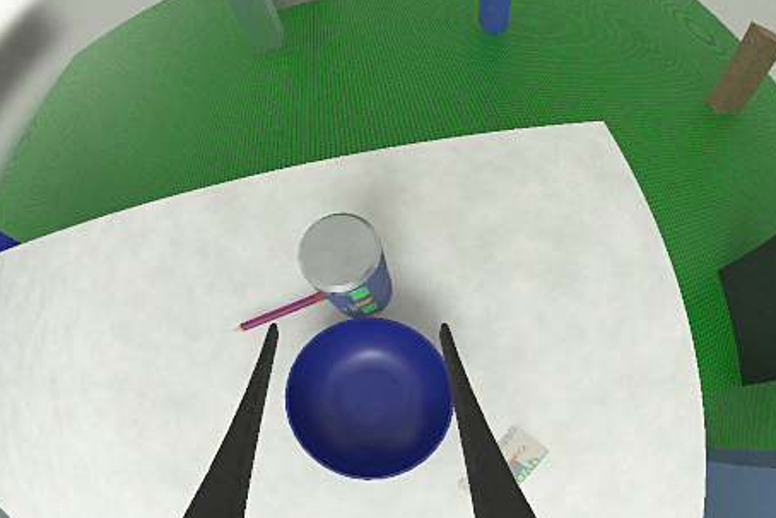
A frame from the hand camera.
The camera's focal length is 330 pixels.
For pointing straight at the card located at 517,453, is the needed shift up or down in the camera frame?
down
For pointing straight at the bowl located at 370,399, is the needed shift up or down in the camera frame?
down
How far should the end effector advance along its axis to be level with the pen located at 281,311?
6.9 inches
How far to the side of the end effector does the bowl located at 370,399 lie?
right by 0.4 inches
How far off is the can located at 346,264 from the hand's fingertips?
5.1 inches
Should you shift left or right to be lined up with the pen located at 281,311?
left
Distance, please: fingertips to the surface at 433,424.
8.6 inches
Along the direction of approach, how far does the surface at 646,217 lie ahead of the tips?
8.1 inches
